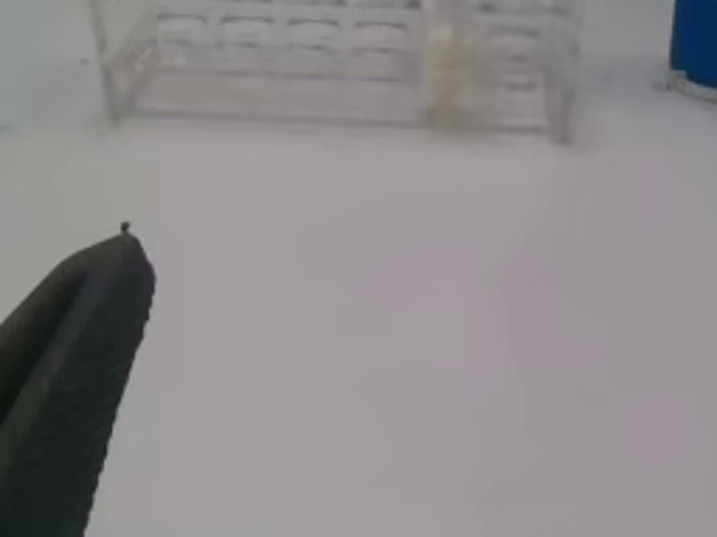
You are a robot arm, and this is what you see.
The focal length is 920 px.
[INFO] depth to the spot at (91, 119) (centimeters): 49
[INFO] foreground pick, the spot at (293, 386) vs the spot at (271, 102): spot at (293, 386)
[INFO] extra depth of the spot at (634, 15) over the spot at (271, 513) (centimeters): 33
